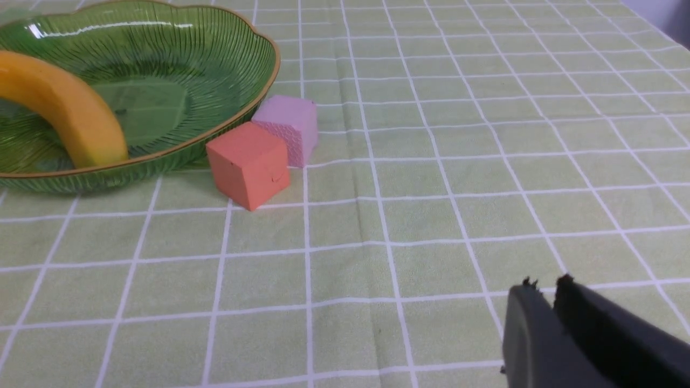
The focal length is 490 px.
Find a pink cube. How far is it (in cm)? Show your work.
Location: (288, 127)
Edges: (270, 97), (314, 148)
Apparent size = √((314 − 270)² + (148 − 97)²) = 67 px
Physical size ≈ 4.9 cm
Depth = focal length × physical size / apparent size = 490 × 4.9 / 67 = 35.8 cm
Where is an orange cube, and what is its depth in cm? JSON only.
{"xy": [248, 163], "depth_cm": 30.7}
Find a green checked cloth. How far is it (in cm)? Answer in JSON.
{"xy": [432, 161], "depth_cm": 37.7}
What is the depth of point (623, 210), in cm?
34.1
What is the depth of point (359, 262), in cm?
29.9
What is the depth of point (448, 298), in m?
0.282
